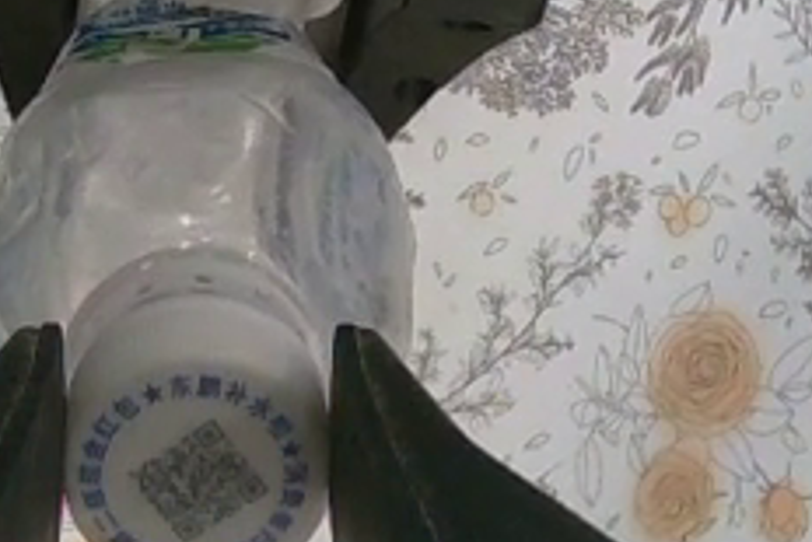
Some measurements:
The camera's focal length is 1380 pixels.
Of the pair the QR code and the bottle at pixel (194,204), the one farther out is the bottle.
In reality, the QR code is 1.0 centimeters wide.
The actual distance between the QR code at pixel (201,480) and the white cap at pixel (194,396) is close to 1.0 centimeters.
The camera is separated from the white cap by 13.6 centimeters.
